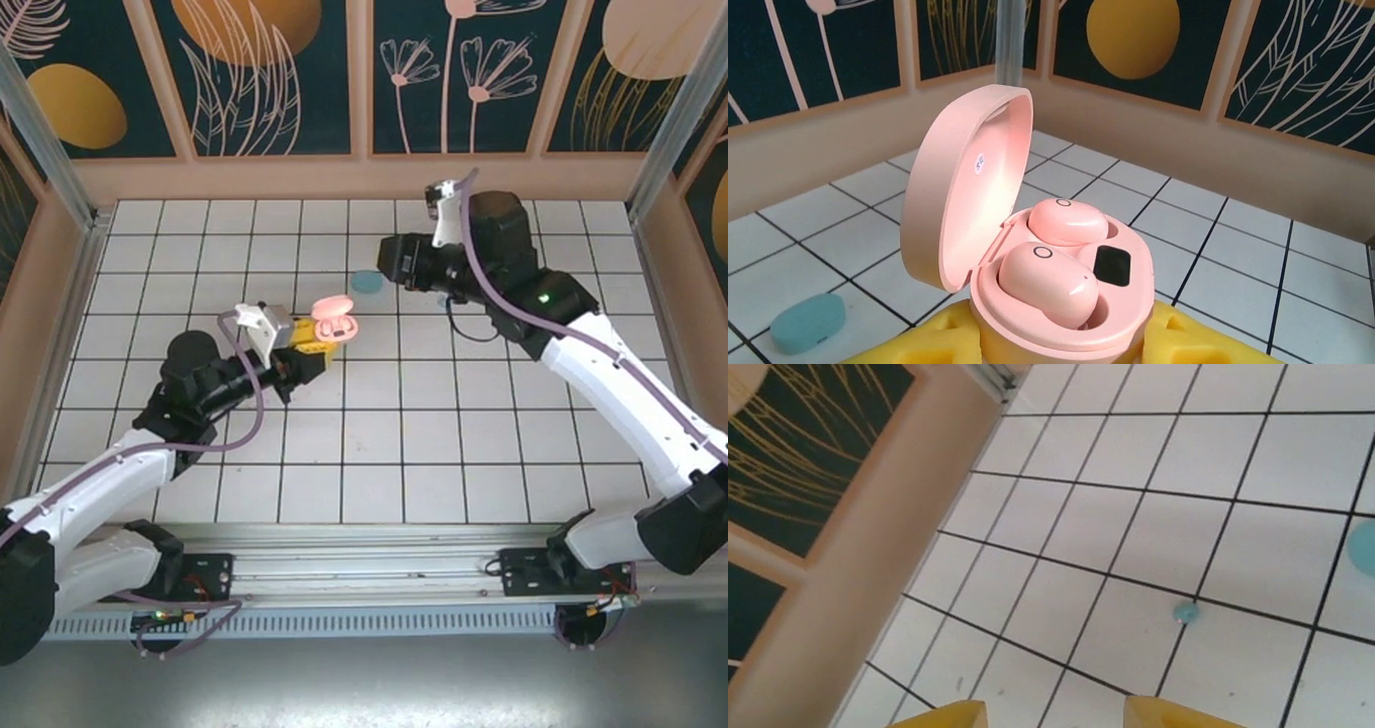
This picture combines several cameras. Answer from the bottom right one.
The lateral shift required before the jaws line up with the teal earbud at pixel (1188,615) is 12.1 cm right.
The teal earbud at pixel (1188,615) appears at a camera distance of 45.6 cm.
